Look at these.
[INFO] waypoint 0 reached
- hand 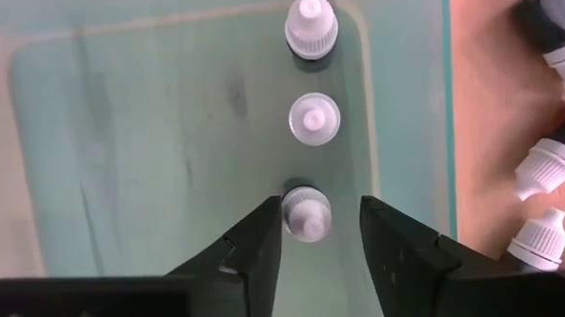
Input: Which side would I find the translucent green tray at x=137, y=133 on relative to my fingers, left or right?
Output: left
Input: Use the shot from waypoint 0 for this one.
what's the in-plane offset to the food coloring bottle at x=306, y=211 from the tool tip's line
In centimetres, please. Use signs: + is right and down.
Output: [-0.7, -0.1]
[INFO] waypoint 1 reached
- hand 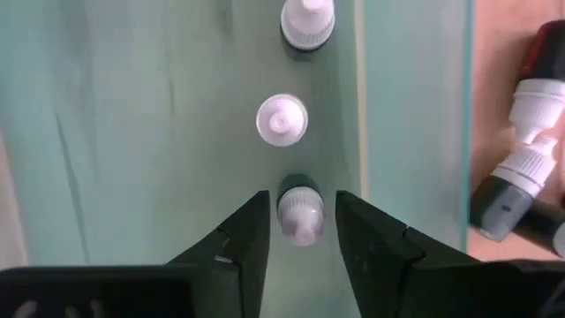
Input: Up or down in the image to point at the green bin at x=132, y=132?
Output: up
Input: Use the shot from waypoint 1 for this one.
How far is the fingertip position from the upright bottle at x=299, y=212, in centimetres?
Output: 1.5
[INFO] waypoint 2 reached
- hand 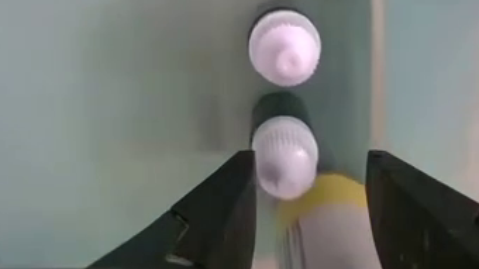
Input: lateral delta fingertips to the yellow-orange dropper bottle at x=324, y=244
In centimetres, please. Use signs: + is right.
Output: +0.2
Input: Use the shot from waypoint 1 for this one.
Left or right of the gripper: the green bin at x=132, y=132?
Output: left
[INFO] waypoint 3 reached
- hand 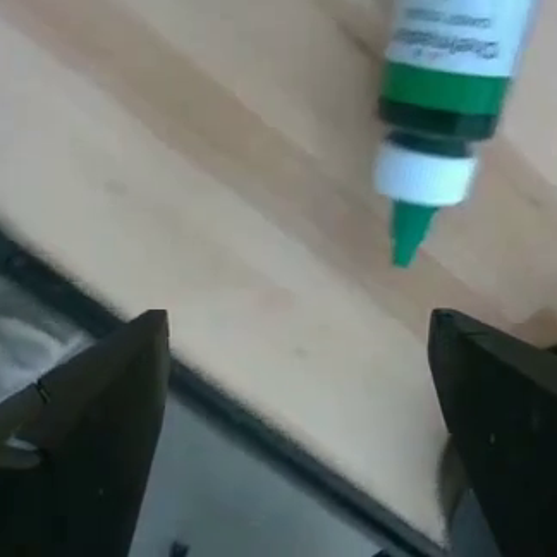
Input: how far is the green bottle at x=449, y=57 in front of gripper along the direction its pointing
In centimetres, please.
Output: 4.7
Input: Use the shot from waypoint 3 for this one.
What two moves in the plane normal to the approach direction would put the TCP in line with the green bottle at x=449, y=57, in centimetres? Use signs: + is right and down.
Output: [+3.6, -5.0]
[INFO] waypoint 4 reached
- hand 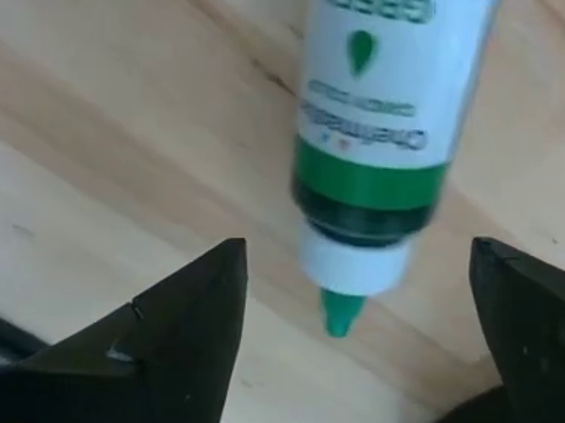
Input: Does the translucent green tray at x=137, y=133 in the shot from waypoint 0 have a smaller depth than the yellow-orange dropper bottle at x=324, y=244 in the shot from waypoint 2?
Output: No.
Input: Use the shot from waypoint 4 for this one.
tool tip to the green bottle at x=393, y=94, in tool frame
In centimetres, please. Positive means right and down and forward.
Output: [+0.2, -4.0, -1.1]
